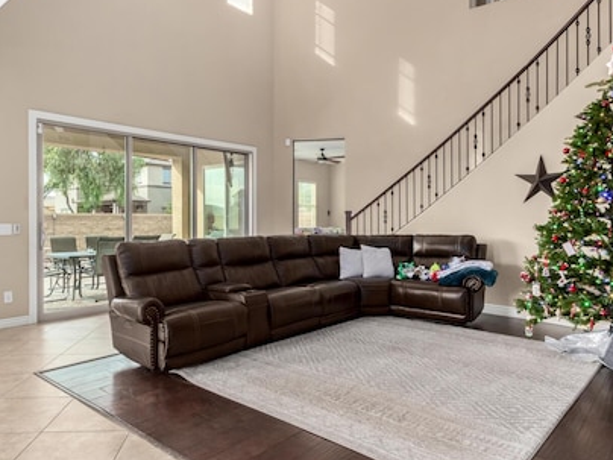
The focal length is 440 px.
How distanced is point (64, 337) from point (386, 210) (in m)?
5.11

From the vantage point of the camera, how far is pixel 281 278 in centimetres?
497

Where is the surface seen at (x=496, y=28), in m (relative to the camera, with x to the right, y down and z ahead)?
(2.70, -2.90, 6.64)

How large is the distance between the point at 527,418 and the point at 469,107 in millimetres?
5127

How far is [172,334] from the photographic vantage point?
3221 mm

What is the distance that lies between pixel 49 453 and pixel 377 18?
24.5 ft

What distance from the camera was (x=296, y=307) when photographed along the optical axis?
428 centimetres

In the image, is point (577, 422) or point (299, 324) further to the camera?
point (299, 324)

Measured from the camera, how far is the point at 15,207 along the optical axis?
4714mm

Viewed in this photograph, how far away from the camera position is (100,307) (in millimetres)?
5593

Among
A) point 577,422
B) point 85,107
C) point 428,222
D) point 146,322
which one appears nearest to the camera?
point 577,422

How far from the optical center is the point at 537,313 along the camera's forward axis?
4045 mm

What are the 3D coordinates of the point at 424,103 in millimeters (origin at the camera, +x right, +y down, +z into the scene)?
(1807, -1970, 7116)

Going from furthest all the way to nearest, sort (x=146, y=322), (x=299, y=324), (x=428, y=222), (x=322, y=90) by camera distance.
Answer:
(x=322, y=90), (x=428, y=222), (x=299, y=324), (x=146, y=322)

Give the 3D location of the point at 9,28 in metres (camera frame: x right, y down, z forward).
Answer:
(-3.29, -2.23, 4.60)

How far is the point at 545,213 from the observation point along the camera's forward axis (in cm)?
531

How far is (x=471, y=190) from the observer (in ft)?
19.4

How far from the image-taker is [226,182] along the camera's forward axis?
7.55 m

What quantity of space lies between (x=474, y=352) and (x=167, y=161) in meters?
4.79

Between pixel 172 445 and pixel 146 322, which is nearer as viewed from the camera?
pixel 172 445

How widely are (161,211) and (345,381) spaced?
13.9 ft

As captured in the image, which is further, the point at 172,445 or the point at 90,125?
the point at 90,125

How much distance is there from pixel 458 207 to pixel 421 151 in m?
1.46
